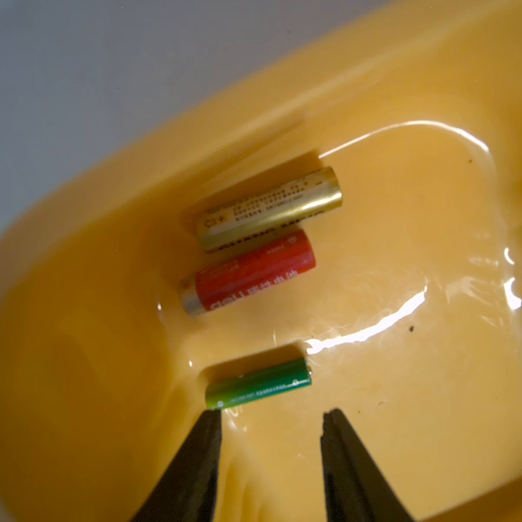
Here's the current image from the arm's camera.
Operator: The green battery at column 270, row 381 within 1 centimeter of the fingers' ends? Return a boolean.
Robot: false
